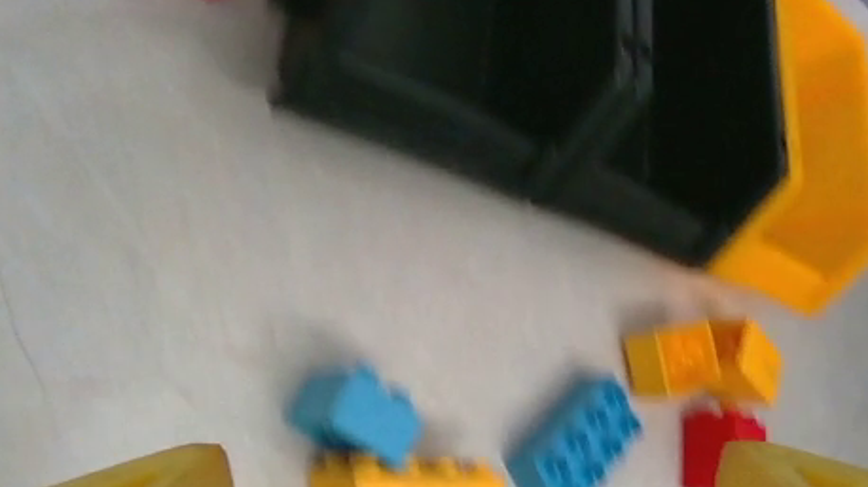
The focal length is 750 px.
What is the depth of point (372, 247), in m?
0.29
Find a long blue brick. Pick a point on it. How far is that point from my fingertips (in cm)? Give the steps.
Where the fingertips would meet: at (473, 483), depth ≈ 9.3 cm
Long blue brick: at (560, 465), depth ≈ 30.3 cm
Forward = object depth - fingertip depth = 30.3 - 9.3 = 21.0 cm
Right of the fingertips ≈ 3.7 cm
Down from the fingertips ≈ 7.2 cm
Total distance = √(forward² + right² + down²) = √(21.0² + 3.7² + 7.2²) = 22.5 cm
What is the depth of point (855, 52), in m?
0.47
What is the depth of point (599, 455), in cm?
31.8
